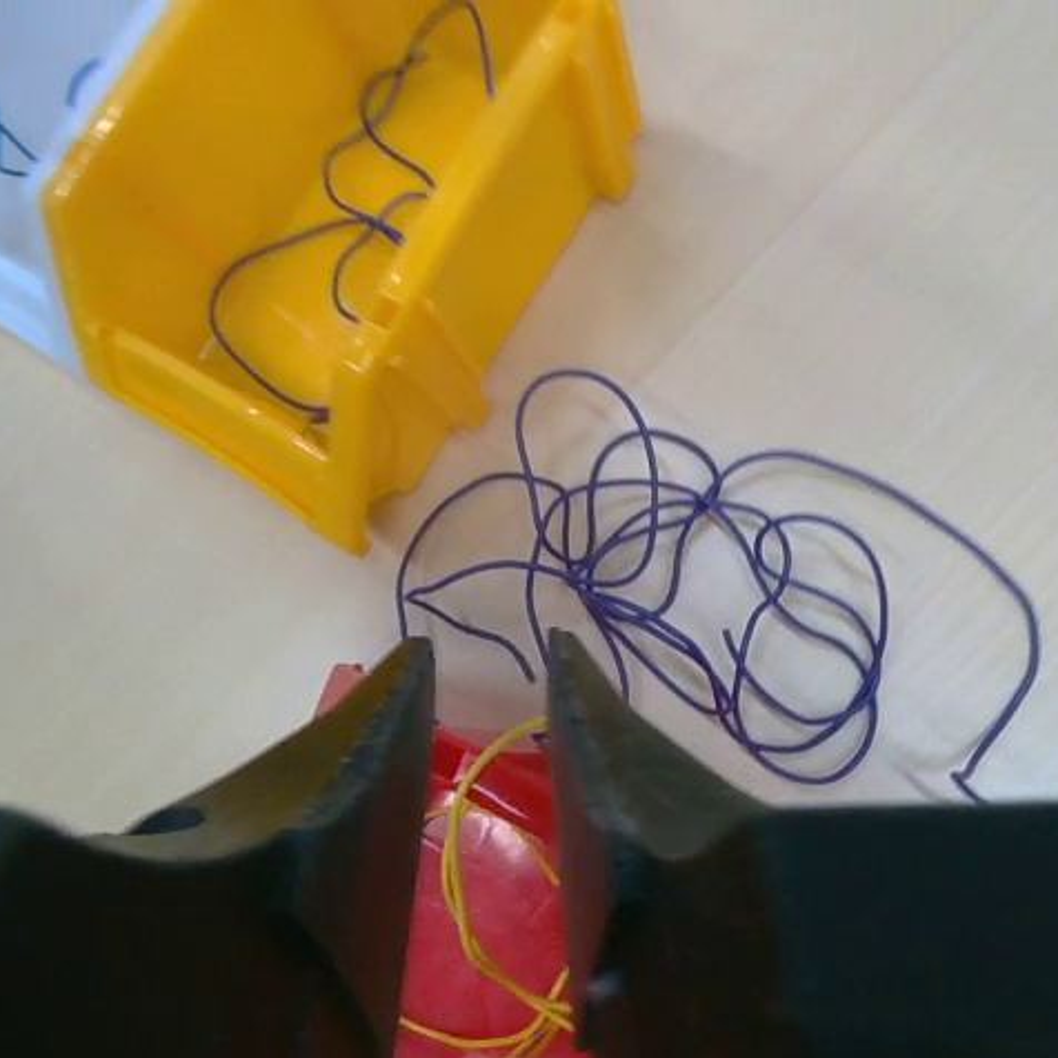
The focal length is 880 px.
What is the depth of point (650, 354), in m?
0.27
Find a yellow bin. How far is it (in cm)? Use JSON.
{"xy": [503, 110], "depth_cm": 21.4}
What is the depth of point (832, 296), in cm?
25.9
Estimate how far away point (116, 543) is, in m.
0.31
